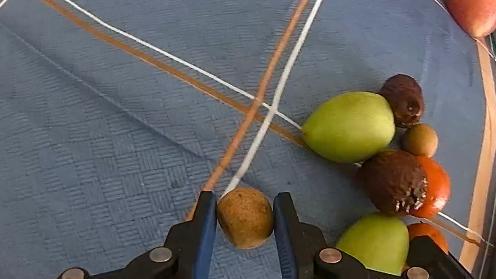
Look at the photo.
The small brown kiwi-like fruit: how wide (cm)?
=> about 2.2 cm
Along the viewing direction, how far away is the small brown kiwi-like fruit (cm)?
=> about 10.6 cm
